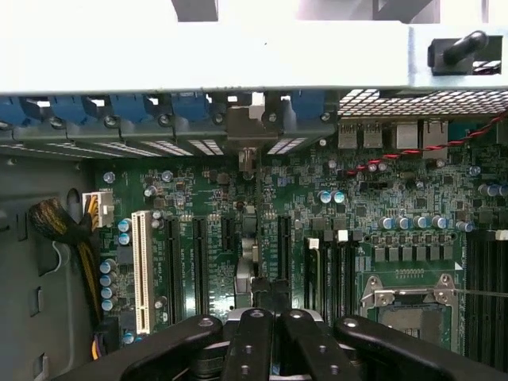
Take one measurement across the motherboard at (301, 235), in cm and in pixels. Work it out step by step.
Physical size ≈ 27.5 cm
Endpoints: (100, 231), (466, 240)
Size in the image = √((466 − 100)² + (240 − 231)²) = 366 px
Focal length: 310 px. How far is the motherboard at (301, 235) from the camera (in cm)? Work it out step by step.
Depth = focal length × physical size ÷ size in the image = 310 × 27.5 ÷ 366 = 23.3 cm
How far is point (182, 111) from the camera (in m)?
0.109
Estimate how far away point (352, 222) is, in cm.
23.3
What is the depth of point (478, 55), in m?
0.081
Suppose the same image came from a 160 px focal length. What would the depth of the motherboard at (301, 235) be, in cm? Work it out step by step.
Depth = focal length × physical size ÷ size in the image = 160 × 27.5 ÷ 366 = 12.0 cm
